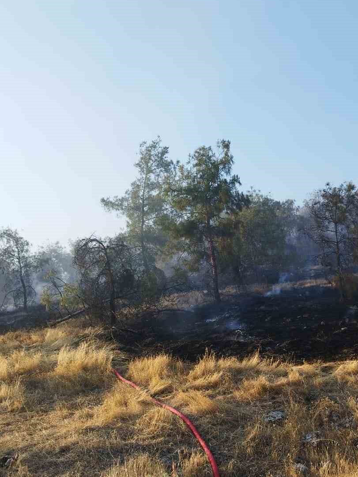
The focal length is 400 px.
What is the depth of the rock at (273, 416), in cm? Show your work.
Endpoints: (264, 419), (284, 413)
Real size: about 26.5 cm
Size in the image = sqrt((284 - 264)^2 + (419 - 413)^2) = 21 px
Depth = focal length * real size / size in the image = 400 * 26.5 / 21 = 504.8 cm
